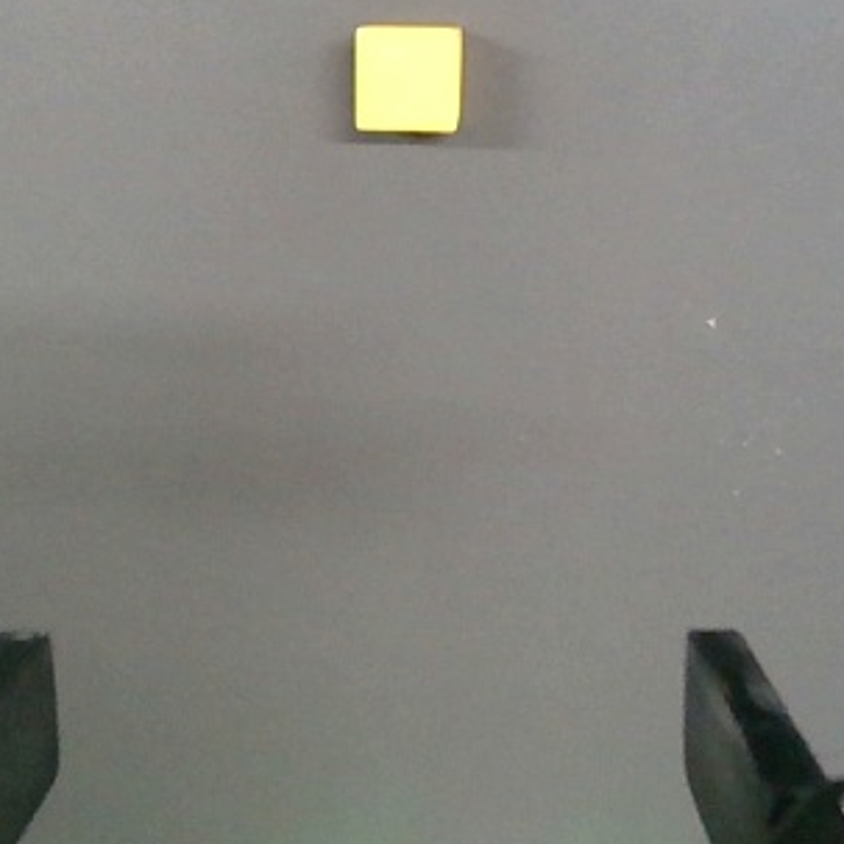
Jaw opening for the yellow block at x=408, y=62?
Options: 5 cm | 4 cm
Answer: 5 cm
